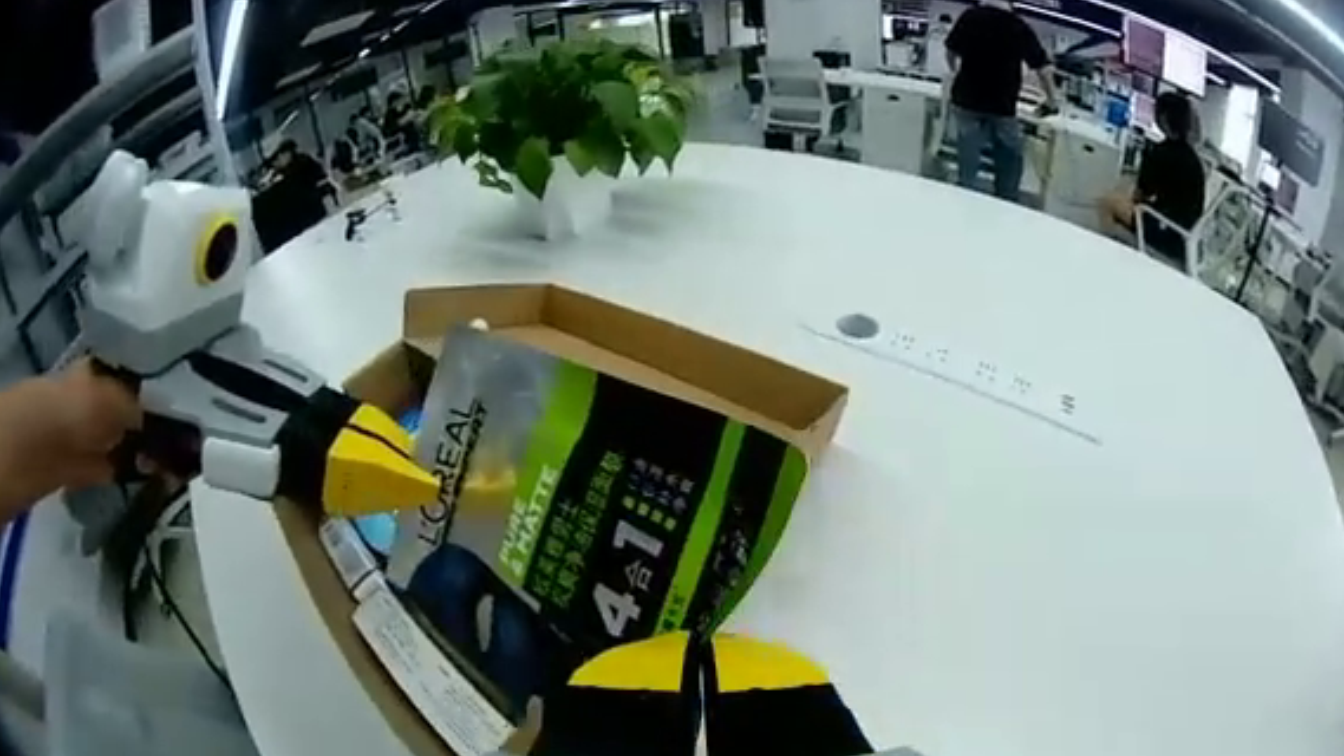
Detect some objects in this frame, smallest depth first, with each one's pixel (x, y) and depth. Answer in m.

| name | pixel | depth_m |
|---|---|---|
| dark blue object | [523, 657] | 0.148 |
| green potted plant | [551, 128] | 0.523 |
| white office chair | [797, 102] | 2.735 |

